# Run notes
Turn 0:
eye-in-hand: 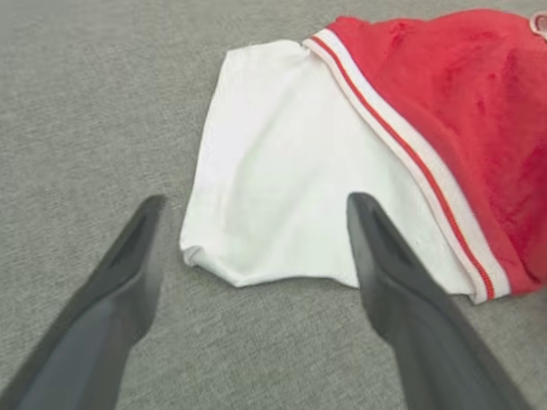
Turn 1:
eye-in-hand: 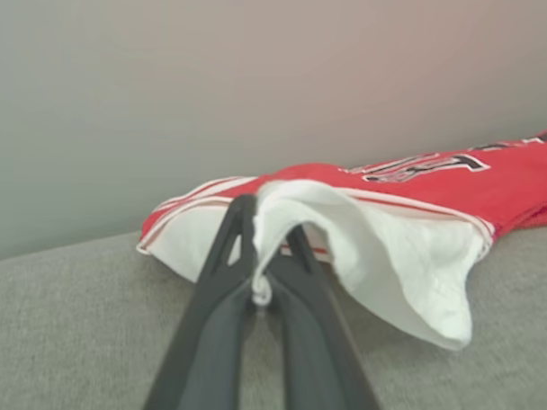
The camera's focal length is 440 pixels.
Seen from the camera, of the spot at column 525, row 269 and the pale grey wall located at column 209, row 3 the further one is the pale grey wall located at column 209, row 3.
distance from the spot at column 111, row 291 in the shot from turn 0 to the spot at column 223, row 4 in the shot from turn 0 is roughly 23.3 cm
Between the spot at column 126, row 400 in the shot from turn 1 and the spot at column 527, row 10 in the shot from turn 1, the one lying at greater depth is the spot at column 527, row 10 in the shot from turn 1.
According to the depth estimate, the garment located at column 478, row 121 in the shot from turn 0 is 21.1 cm from the camera.
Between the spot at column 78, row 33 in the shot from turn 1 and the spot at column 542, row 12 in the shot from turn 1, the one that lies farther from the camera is the spot at column 542, row 12 in the shot from turn 1.
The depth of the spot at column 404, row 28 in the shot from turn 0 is 24.6 cm.
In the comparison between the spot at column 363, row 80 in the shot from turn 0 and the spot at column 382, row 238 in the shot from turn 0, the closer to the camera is the spot at column 382, row 238 in the shot from turn 0.
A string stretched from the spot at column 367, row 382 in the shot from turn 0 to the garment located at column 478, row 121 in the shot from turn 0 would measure 13.0 cm.
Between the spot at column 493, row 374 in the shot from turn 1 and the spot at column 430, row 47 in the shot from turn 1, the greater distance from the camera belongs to the spot at column 430, row 47 in the shot from turn 1.
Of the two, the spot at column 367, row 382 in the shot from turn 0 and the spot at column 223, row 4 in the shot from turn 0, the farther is the spot at column 223, row 4 in the shot from turn 0.
